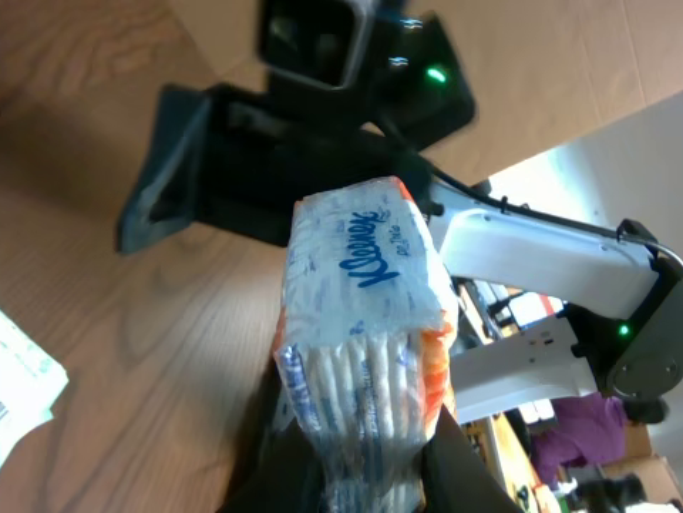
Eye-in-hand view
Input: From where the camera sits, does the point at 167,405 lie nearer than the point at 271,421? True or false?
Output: true
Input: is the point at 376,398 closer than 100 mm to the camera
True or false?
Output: true
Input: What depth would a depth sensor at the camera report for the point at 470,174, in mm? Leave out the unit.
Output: 885
